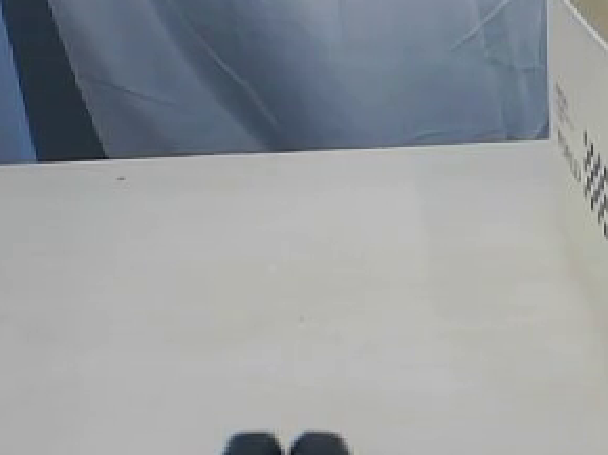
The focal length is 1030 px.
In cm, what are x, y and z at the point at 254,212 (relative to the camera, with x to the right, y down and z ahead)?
(-3.0, -0.9, 62.5)

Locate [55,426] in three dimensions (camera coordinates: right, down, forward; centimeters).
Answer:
(-11.0, 8.8, 45.3)

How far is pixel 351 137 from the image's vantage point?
0.907m

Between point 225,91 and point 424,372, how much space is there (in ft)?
1.755

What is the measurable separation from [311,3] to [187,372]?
443mm

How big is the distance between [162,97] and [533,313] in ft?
1.839

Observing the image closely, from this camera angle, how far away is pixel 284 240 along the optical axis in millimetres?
590

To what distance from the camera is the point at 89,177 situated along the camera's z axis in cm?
69.1

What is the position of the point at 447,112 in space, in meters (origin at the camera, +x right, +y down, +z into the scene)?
(0.120, -0.096, 0.863)

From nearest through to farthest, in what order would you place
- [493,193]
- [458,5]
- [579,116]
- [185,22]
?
[579,116] < [493,193] < [458,5] < [185,22]

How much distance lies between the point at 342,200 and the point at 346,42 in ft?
0.858

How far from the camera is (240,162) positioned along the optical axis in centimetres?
69.3

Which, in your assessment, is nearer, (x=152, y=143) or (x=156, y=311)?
(x=156, y=311)

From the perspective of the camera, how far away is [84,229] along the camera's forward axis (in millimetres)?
622

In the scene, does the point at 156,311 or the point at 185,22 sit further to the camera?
the point at 185,22

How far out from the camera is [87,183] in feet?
2.234

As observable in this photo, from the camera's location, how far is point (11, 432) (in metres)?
0.451

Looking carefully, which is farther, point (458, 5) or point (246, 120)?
point (246, 120)

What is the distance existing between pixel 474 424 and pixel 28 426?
19.5 centimetres

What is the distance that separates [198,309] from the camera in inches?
20.89

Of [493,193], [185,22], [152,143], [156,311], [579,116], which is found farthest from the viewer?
[152,143]

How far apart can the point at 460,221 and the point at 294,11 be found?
0.327 metres

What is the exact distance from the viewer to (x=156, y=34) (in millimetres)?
940
